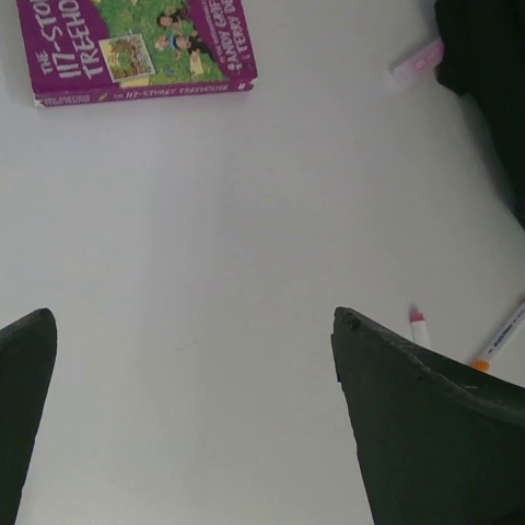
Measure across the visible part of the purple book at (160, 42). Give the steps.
Physical size ≈ 19.7 cm
Opposite edges: (26, 54), (247, 35)
Size in pixels = √((247 − 26)² + (54 − 35)²) = 222 px
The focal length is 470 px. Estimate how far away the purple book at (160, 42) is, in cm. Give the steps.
Distance = focal length × physical size / size in pixels = 470 × 19.7 / 222 = 41.7 cm
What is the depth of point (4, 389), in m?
0.110
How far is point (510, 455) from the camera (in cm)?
6.5
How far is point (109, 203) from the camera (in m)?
0.393
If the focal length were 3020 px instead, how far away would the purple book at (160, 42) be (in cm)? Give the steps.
Distance = focal length × physical size / size in pixels = 3020 × 19.7 / 222 = 268.0 cm
